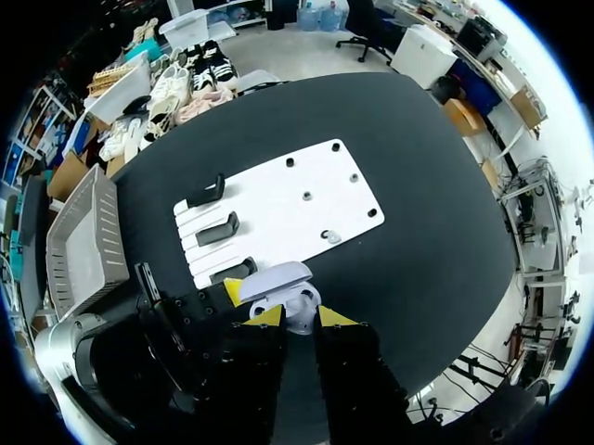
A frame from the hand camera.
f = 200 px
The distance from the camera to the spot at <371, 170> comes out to 12.0 inches.
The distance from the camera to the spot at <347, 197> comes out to 11.2 inches.
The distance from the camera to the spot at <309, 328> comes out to 4.2 inches.
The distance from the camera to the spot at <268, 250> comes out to 10.4 inches.
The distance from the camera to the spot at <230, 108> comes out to 12.4 inches.
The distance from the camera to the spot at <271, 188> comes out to 11.0 inches.
